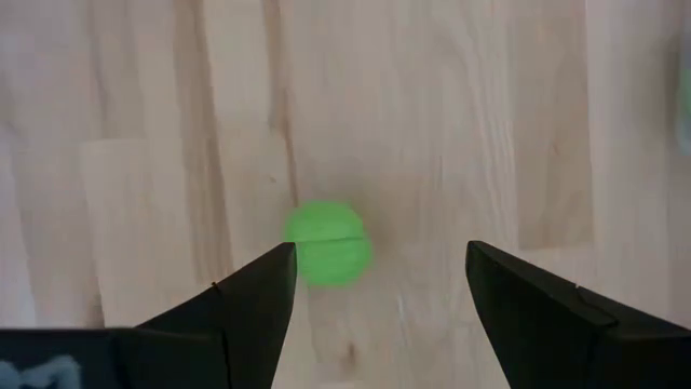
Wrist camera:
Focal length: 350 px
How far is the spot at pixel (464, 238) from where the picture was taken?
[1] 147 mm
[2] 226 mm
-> 2
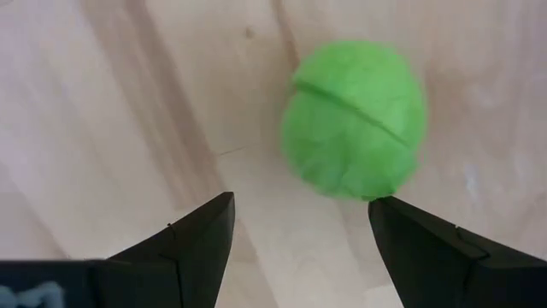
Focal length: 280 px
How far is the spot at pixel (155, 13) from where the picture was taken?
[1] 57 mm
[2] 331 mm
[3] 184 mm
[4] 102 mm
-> 4
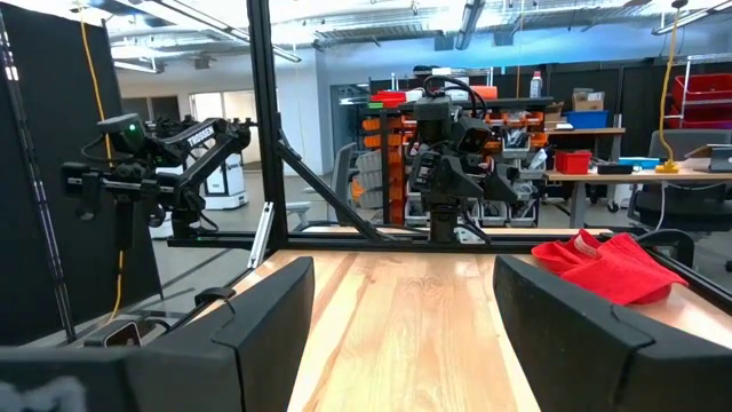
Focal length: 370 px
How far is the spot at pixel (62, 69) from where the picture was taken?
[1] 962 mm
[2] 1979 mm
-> 2
